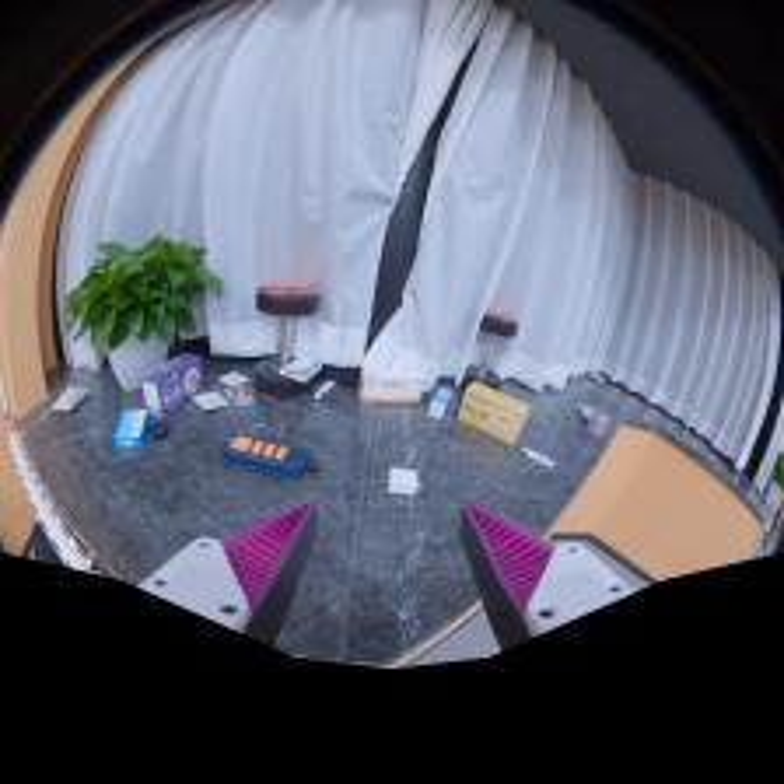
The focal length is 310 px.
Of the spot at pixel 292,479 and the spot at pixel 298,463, the spot at pixel 298,463 is higher.
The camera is 15.5 in above the table.
